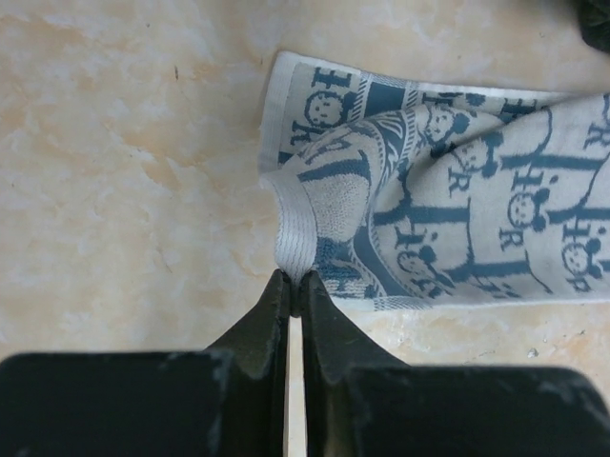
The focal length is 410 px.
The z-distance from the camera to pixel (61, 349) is 0.278 meters.
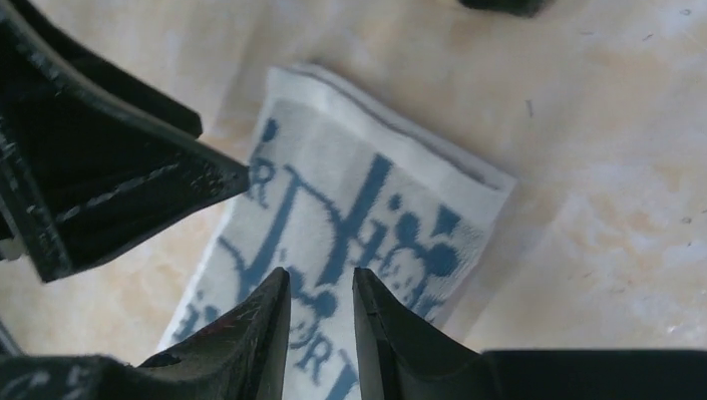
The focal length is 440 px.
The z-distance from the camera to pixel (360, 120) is 0.194 meters.
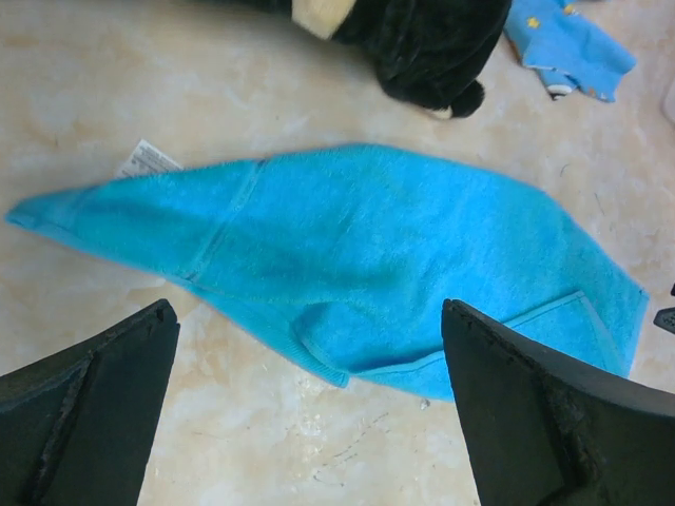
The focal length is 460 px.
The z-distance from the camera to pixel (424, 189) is 0.345 meters.
